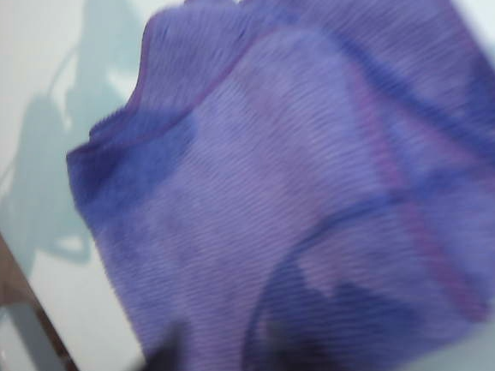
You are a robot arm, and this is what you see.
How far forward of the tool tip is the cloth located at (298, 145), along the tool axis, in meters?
About 0.066 meters, forward only.
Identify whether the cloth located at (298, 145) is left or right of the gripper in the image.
Going by the photo, right.
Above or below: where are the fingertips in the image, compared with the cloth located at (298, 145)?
The fingertips appear below the cloth located at (298, 145) in the image.
